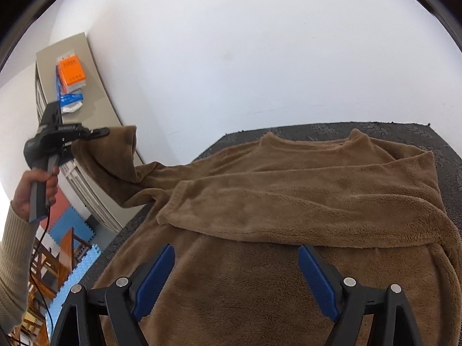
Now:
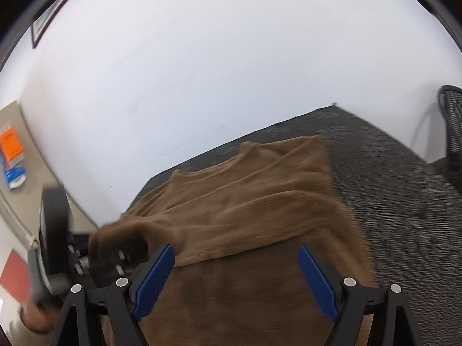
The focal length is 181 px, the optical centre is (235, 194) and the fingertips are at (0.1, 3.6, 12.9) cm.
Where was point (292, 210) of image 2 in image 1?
[420, 219]
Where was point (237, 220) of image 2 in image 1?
[363, 209]
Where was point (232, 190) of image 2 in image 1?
[351, 174]
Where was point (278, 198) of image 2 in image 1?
[408, 201]
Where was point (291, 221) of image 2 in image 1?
[416, 229]
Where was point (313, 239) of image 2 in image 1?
[427, 254]
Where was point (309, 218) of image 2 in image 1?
[432, 231]
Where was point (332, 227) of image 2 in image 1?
[446, 247]
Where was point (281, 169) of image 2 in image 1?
[399, 172]
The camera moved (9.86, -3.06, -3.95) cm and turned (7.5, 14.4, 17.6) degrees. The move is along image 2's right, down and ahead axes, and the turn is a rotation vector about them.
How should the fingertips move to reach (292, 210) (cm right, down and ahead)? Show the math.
Match in image 1: (420, 219)
Lens distortion: too large to triangulate
Depth by eye ≈ 20.4 cm
Right of the camera ≈ 6.8 cm
Down from the camera ≈ 1.9 cm
Offset = (right, down, depth) − fingertips = (6.8, 1.9, 20.4) − (0.1, 3.6, 12.9) = (6.7, -1.7, 7.5) cm
Would closing now pinch that exact spot? no
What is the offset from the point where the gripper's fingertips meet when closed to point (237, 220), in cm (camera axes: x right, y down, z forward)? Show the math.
Match in image 1: (363, 209)
Lens distortion: too large to triangulate
Depth by eye ≈ 23.3 cm
Right of the camera ≈ 0.4 cm
Down from the camera ≈ 3.3 cm
Offset = (right, down, depth) − fingertips = (0.4, 3.3, 23.3) − (0.1, 3.6, 12.9) = (0.3, -0.3, 10.4) cm
Would closing now pinch that exact spot? no
